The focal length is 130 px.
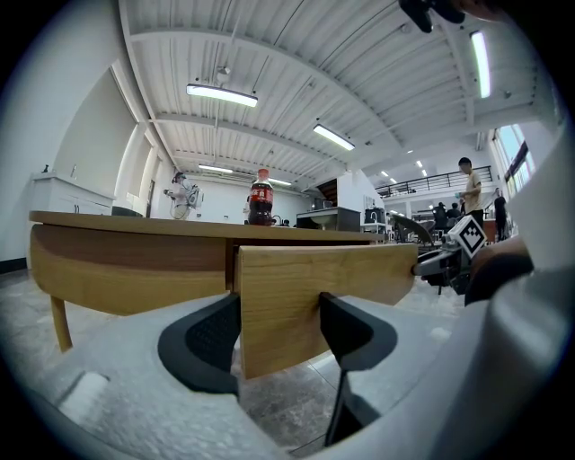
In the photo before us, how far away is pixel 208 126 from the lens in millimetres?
2337

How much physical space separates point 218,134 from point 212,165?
4.893ft

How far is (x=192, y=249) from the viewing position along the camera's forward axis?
0.15 m

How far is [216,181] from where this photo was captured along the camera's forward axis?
4922mm

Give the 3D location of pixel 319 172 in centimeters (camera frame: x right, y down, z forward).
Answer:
(140.5, -221.6, 509.2)

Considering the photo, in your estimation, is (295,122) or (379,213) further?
(379,213)

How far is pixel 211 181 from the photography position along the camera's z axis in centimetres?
485.0

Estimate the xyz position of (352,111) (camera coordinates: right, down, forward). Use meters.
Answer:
(1.382, -2.357, 2.063)

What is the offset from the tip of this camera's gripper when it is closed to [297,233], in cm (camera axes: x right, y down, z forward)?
(1.1, -4.7, 7.3)

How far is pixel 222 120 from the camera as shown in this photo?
7.983 feet

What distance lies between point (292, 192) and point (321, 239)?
5971 millimetres

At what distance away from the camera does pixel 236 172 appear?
489.4 centimetres

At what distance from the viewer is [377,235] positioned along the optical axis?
0.943 ft

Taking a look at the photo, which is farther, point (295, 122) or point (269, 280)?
point (295, 122)

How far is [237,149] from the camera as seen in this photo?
369.8cm

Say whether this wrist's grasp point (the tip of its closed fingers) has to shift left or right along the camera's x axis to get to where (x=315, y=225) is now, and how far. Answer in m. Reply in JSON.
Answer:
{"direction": "right", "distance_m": 0.492}

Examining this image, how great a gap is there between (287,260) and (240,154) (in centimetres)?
478.4

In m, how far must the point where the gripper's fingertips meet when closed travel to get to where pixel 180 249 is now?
0.14

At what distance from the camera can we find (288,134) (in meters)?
3.03

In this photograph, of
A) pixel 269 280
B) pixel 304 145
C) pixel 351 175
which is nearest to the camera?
pixel 269 280

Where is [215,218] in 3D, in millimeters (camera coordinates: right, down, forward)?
(-2642, -376, 4893)

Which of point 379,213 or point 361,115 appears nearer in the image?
point 361,115

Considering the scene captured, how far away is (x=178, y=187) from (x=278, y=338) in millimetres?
2789

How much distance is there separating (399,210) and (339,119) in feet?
18.42

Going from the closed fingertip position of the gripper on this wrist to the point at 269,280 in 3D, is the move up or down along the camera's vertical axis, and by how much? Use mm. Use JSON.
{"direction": "up", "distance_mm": 21}

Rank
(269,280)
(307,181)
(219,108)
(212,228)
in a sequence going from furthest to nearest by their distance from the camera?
(307,181) → (219,108) → (212,228) → (269,280)

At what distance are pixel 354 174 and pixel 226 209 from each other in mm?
4775
